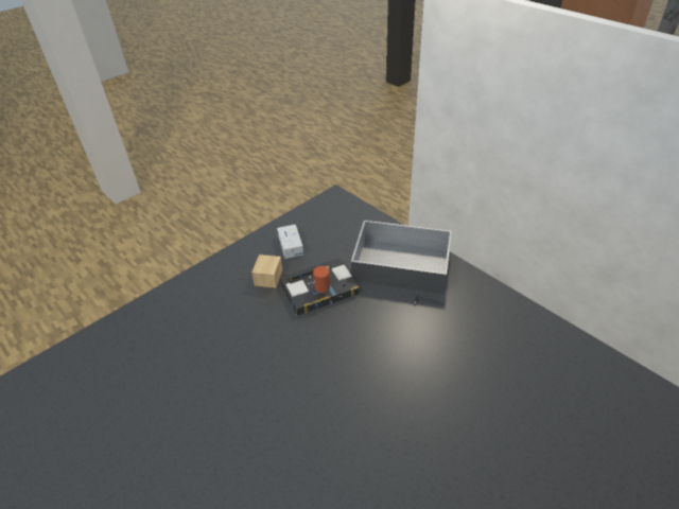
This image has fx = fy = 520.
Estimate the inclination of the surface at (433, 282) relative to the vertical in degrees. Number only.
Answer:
0
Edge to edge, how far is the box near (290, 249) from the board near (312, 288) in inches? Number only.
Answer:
2.1
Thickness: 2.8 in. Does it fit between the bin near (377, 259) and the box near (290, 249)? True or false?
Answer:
True.
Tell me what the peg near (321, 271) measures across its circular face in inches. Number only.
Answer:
1.0
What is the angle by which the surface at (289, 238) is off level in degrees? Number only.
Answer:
0
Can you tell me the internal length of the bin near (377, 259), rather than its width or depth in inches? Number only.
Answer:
6.1
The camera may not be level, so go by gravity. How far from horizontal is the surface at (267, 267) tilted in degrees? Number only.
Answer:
1
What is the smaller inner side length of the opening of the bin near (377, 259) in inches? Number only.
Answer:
4.2
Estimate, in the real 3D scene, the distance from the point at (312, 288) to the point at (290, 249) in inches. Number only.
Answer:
4.2
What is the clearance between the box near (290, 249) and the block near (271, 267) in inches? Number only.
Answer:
1.2
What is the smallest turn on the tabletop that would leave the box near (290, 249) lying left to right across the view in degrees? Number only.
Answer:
75
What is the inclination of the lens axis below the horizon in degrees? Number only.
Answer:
43
